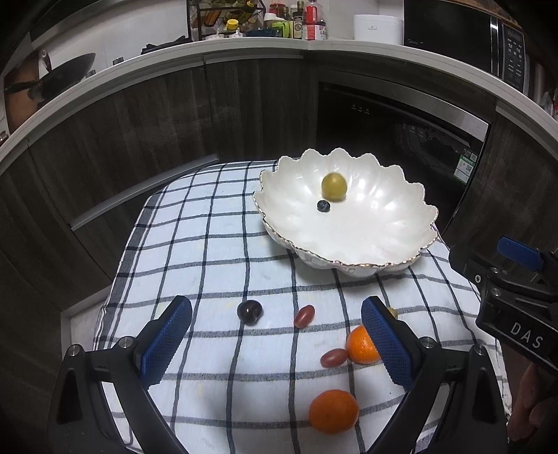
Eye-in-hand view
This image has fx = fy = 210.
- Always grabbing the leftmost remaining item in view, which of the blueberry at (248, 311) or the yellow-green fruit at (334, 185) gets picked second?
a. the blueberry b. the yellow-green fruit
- b
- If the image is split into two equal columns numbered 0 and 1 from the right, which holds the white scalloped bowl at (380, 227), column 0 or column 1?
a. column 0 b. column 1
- a
